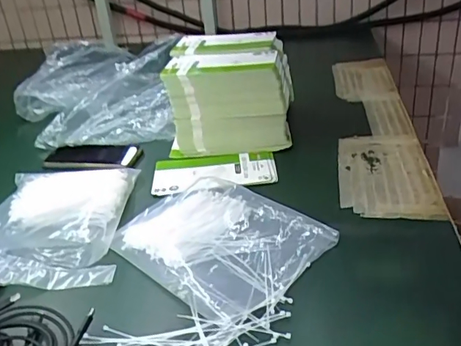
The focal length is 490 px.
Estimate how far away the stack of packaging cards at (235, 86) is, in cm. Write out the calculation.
Endpoints: (161, 79), (291, 80)
Physical span ~ 22.9 cm
Span in the image = sqrt((291 - 161)**2 + (80 - 79)**2) = 130 px
Distance from the camera = focal length * physical span / span in the image = 490 * 22.9 / 130 = 86.3 cm
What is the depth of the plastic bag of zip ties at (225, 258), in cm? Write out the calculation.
Endpoints: (156, 202), (283, 295)
Physical span ~ 19.5 cm
Span in the image = sqrt((283 - 156)**2 + (295 - 202)**2) = 157 px
Distance from the camera = focal length * physical span / span in the image = 490 * 19.5 / 157 = 60.9 cm
